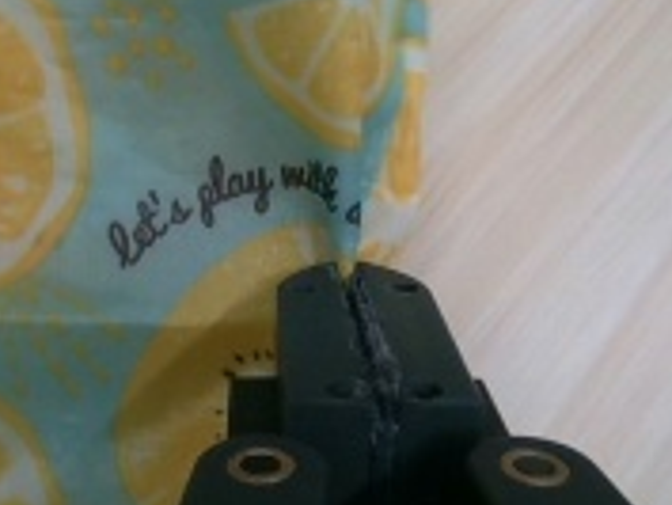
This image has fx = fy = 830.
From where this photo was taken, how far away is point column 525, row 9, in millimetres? 148 mm
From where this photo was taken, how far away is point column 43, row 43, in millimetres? 116 mm
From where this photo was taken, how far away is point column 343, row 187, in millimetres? 114 mm
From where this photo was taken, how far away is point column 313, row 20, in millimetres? 116 mm
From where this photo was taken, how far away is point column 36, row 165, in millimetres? 109 mm
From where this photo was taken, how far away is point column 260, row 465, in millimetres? 74 mm
